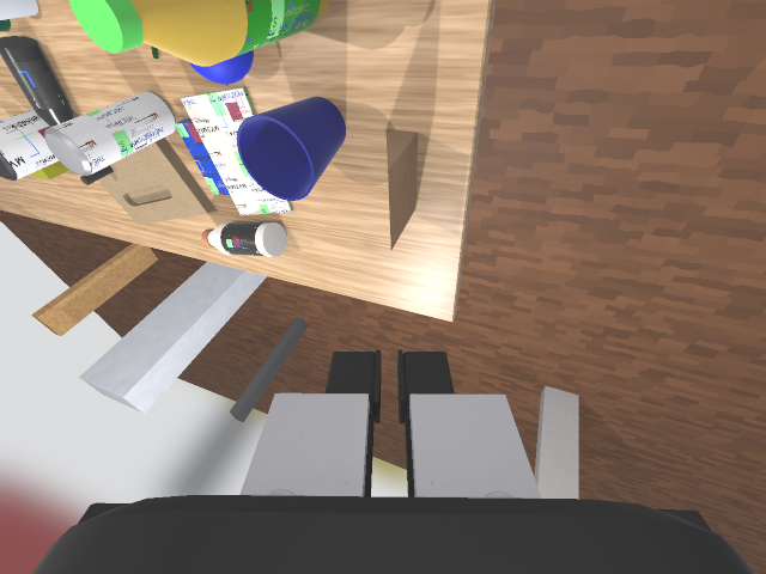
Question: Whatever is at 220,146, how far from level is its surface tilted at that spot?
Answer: 14°

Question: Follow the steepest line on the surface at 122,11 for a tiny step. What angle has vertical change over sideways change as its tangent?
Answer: 90°

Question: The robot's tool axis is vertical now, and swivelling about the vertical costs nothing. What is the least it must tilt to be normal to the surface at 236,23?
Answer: 90°

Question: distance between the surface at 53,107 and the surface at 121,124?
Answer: 201 mm

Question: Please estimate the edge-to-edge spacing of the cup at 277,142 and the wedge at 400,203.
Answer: 47 mm

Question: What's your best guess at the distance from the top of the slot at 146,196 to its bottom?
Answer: 10 mm

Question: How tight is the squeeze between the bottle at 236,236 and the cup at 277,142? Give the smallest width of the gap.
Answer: 144 mm

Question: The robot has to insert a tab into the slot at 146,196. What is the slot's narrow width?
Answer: 24 mm

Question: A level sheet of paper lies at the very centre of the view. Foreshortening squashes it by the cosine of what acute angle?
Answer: 50°

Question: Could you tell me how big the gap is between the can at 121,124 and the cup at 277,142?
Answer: 182 mm

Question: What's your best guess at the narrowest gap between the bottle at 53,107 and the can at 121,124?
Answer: 140 mm

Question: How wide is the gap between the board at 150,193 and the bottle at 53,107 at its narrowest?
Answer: 30 mm

